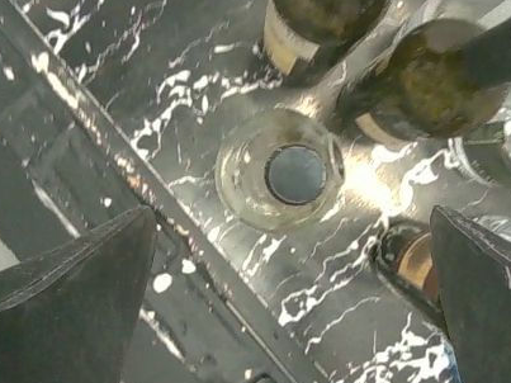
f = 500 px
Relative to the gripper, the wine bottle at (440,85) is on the right.
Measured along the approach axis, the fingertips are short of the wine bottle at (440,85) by 0.13 meters.
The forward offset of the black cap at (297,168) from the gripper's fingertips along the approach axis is 0.06 meters.
